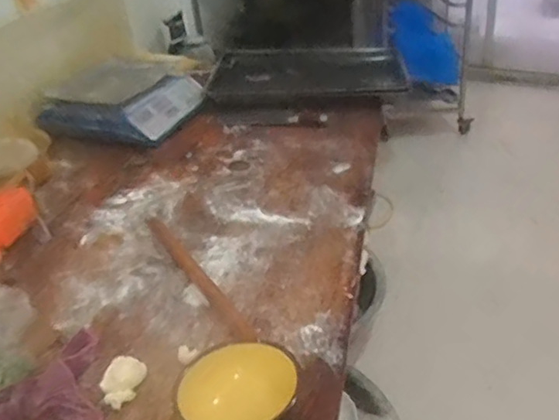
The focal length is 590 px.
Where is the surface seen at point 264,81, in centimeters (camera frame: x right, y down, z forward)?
(-3.4, -36.4, 169.6)

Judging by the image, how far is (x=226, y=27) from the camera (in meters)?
2.218

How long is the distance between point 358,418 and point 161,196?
0.662 metres

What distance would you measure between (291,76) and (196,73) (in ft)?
0.853

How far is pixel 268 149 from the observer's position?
1336 millimetres

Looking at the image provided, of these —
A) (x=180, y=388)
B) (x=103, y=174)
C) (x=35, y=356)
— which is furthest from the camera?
(x=103, y=174)

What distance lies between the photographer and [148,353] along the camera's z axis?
85.9 centimetres

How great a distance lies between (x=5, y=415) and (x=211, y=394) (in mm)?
247

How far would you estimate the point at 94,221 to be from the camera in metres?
1.143

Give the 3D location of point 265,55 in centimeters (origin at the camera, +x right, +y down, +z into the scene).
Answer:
(-3.2, -44.3, 171.4)

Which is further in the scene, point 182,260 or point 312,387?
point 182,260

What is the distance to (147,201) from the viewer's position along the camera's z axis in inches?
46.61

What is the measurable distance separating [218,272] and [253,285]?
0.238ft

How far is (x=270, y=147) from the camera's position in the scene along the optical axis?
1.345 meters

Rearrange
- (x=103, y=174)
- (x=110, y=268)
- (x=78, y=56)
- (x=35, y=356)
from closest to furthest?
(x=35, y=356), (x=110, y=268), (x=103, y=174), (x=78, y=56)

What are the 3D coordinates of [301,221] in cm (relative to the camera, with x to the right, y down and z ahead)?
(4.4, 2.1, 110.2)

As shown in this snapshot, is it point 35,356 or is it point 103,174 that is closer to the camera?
point 35,356

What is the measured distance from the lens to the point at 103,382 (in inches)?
31.97

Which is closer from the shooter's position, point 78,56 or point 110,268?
point 110,268

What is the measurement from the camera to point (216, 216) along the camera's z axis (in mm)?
1131

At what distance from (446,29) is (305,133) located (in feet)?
4.680

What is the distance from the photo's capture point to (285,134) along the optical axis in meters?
1.388

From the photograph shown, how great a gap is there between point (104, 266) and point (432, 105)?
2.031 metres
